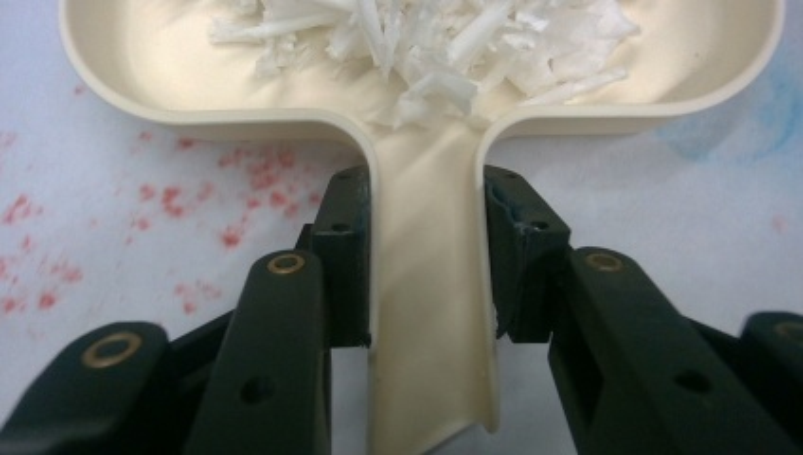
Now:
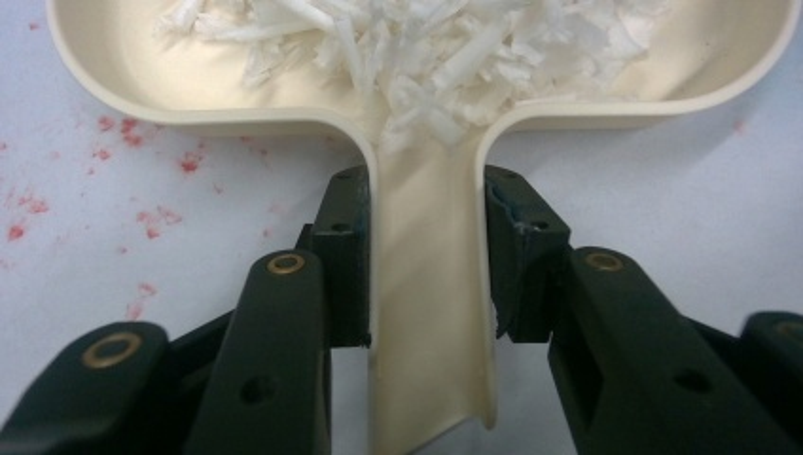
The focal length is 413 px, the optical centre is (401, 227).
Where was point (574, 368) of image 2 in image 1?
on the gripper
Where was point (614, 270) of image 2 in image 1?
on the gripper
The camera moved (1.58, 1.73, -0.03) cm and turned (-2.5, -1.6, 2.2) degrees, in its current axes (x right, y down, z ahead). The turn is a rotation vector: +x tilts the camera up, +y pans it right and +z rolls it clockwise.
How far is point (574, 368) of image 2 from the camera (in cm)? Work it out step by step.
Match in image 1: it moves with the camera, so can't triangulate
Depth by eye ≈ 6.5 cm
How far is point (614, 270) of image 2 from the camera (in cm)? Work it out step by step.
Match in image 1: it moves with the camera, so can't triangulate
Depth by eye ≈ 6.5 cm
